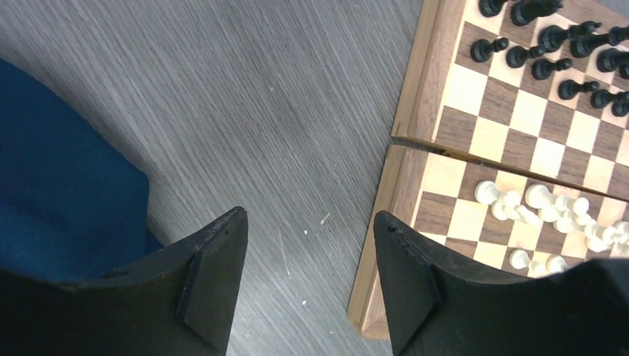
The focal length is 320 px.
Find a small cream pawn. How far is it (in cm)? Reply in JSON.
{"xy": [540, 198], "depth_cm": 25.0}
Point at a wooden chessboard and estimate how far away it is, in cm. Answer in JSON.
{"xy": [477, 109], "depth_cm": 23.4}
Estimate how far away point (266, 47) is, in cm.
21.2
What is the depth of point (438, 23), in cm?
22.0
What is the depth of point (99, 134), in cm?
17.5
